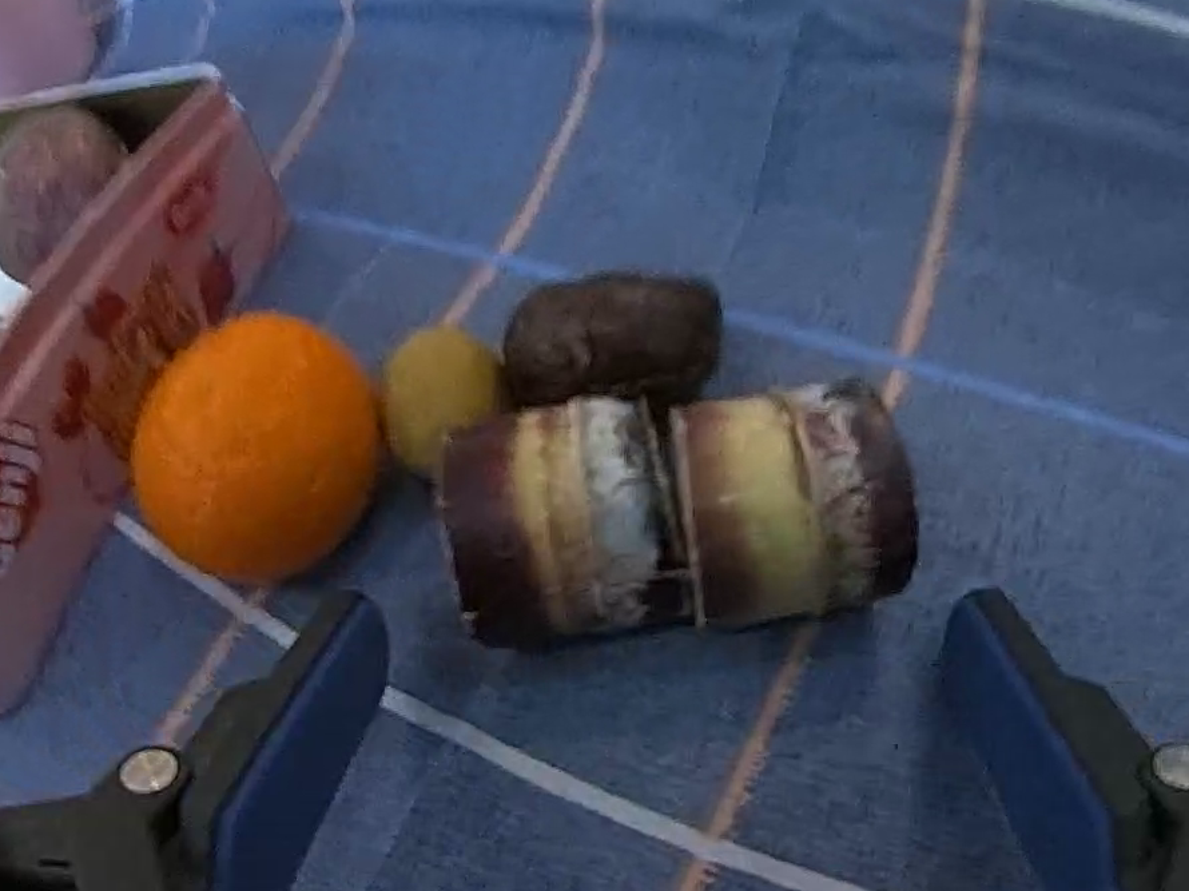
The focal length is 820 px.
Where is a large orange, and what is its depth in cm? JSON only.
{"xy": [250, 442], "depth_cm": 11.3}
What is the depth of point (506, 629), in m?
0.107
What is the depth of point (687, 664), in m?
0.119
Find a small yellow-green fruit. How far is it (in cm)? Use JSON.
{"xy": [444, 396], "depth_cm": 13.0}
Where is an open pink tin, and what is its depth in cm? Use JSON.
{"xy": [56, 460], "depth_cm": 12.9}
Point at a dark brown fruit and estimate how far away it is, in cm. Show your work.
Pixel: (613, 337)
Edge pixels: (503, 337), (720, 347)
Size in the image = √((720 - 503)² + (347 - 337)²) = 217 px
Physical size ≈ 3.6 cm
Distance from the camera = focal length × physical size / size in the image = 820 × 3.6 / 217 = 13.6 cm
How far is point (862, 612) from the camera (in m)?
0.121
